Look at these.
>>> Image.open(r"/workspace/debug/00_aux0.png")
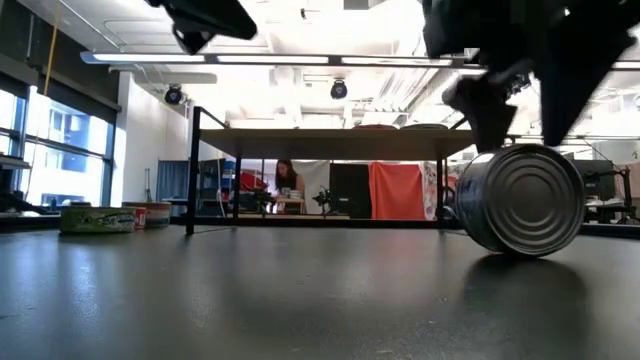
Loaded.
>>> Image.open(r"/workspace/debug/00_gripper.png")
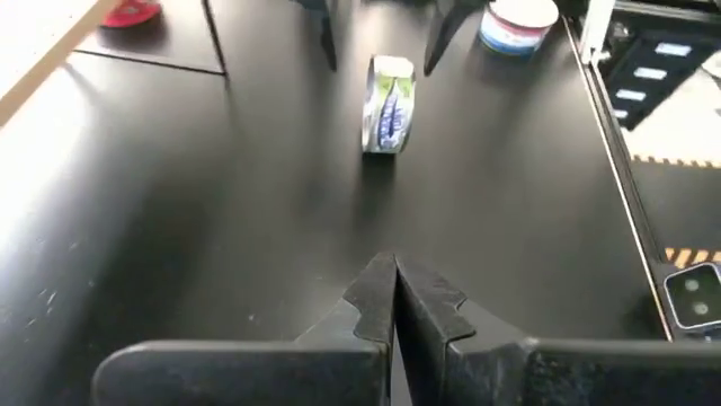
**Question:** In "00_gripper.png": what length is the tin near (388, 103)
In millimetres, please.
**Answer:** 81 mm

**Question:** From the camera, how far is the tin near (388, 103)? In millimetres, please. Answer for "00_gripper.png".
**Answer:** 293 mm

